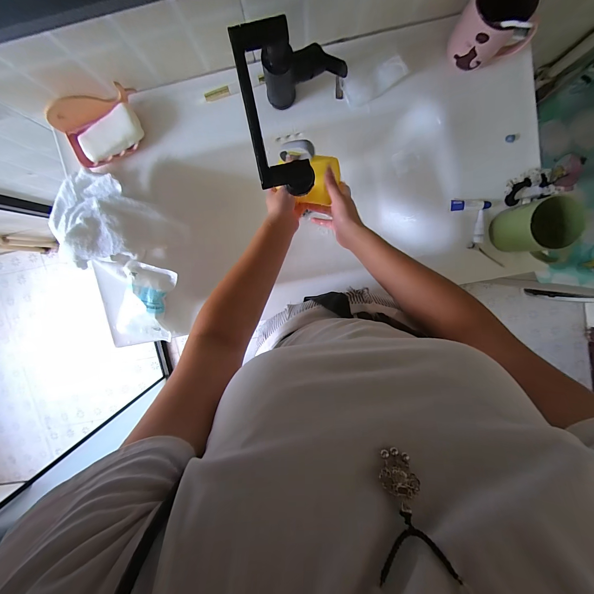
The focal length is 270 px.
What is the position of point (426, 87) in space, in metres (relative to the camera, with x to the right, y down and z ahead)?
(0.238, -0.384, 0.501)

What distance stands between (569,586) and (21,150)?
0.996 meters

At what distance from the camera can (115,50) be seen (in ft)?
1.360

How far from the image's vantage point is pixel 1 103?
1.505ft

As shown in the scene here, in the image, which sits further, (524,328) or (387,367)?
(524,328)

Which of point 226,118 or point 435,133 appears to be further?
point 226,118

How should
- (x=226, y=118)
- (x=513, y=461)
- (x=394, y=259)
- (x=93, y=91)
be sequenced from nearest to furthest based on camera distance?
(x=513, y=461) → (x=394, y=259) → (x=93, y=91) → (x=226, y=118)

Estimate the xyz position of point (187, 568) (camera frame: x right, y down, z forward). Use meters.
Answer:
(-0.046, 0.114, 0.115)

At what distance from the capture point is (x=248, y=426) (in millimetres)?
169

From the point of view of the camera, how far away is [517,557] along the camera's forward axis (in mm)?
107

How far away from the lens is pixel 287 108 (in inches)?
20.45

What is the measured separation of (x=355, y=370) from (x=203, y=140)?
58.4 centimetres

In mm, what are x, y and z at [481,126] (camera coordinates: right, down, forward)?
(336, -310, 498)

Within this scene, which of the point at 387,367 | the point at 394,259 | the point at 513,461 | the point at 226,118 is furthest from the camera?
the point at 226,118

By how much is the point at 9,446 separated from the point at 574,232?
2.741 metres

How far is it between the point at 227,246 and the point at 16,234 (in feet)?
3.631

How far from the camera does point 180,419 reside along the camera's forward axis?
21.6 centimetres

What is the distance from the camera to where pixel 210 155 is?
598mm

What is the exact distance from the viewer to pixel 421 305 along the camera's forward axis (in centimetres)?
36.6

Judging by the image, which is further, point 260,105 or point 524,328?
point 524,328

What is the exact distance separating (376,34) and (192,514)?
681 mm

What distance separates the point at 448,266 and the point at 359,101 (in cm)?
36.2

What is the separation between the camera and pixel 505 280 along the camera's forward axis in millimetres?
937
